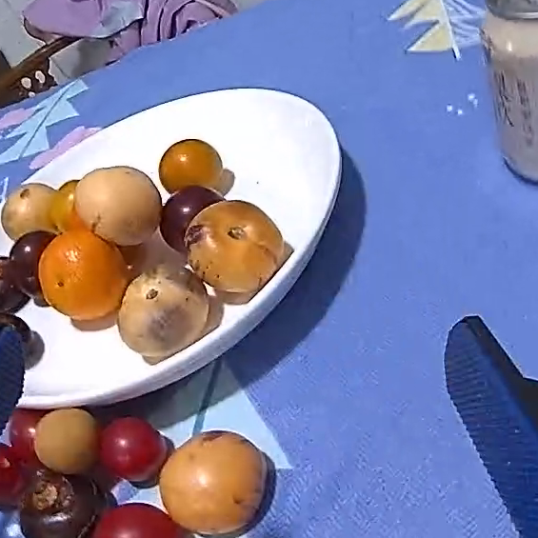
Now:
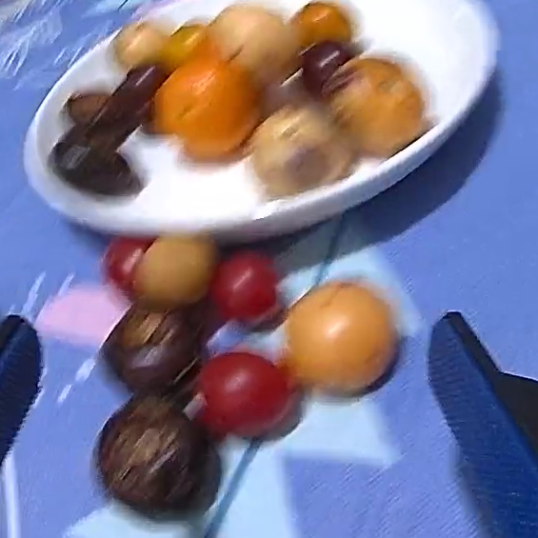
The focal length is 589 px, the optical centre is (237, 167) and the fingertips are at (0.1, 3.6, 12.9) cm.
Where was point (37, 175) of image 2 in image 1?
out of view
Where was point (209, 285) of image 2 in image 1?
[95, 450]
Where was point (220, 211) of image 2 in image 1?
[97, 381]
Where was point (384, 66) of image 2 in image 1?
[235, 209]
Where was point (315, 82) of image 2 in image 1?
[178, 232]
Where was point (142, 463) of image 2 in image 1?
out of view
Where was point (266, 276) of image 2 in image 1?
[144, 435]
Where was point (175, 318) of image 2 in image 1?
[69, 485]
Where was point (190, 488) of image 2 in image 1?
out of view
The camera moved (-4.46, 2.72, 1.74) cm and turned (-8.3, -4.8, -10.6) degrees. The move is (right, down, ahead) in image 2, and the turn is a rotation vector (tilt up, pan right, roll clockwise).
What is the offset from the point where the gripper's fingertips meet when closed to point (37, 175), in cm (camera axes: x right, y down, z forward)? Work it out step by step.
Same point in image 1: out of view, so can't triangulate
Estimated depth ~ 27.5 cm
Right of the camera ~ -9.7 cm
Down from the camera ~ 0.4 cm
Offset = (right, down, depth) - fingertips = (-9.7, 0.4, 27.5) - (0.1, 3.6, 12.9) = (-9.8, -3.2, 14.6) cm
Is that point where the fingertips would close? no
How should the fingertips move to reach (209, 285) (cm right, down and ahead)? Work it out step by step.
Same point in image 1: (95, 450)
Lens distortion: too large to triangulate
Estimated depth ~ 21.2 cm
Right of the camera = (x - centre x) * depth / focal length = (209 - 237) * 21.2 / 589 = -1.0 cm
Down from the camera = (y - centre y) * depth / focal length = (285 - 167) * 21.2 / 589 = 4.2 cm
Offset = (right, down, depth) - fingertips = (-1.0, 4.2, 21.2) - (0.1, 3.6, 12.9) = (-1.1, 0.6, 8.3) cm
Is that point where the fingertips would close? no
